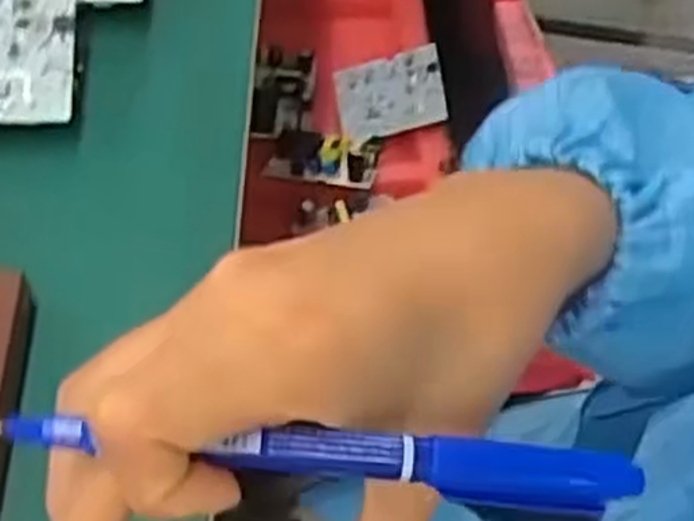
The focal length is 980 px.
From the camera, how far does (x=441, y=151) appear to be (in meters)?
0.74

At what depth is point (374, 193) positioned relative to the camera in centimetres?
71.9

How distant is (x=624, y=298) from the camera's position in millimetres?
290

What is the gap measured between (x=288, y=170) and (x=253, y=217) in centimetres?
4.2

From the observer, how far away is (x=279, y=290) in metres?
0.21

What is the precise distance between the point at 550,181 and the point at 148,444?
0.499 feet

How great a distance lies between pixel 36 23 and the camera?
40.3cm

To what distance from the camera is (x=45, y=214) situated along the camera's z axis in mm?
394

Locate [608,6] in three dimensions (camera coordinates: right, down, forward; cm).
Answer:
(39.2, -38.1, 155.3)

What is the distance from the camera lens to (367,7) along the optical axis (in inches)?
32.72

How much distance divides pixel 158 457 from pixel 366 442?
0.153ft

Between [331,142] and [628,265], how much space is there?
441 mm

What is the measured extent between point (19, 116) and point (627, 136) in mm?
236

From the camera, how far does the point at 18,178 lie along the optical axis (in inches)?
15.52

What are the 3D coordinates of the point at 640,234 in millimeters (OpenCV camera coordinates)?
(81, -7, 280)

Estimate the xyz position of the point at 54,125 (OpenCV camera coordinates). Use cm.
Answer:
(-12.0, -5.5, 39.6)

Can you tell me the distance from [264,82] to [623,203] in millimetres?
525

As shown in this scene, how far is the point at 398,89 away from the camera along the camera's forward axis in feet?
2.46
